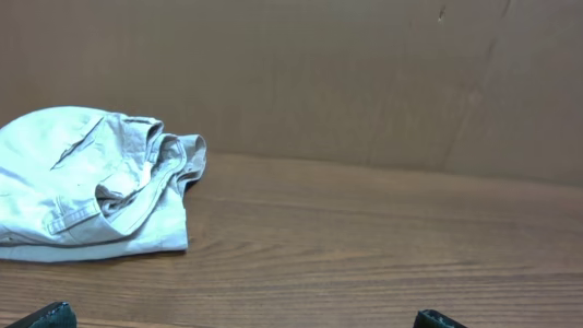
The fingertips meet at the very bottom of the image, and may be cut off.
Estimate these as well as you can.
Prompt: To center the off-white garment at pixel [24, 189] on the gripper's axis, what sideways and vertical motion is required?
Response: Left 0.23 metres / down 0.08 metres.

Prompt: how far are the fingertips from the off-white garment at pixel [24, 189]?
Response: 0.37 metres.

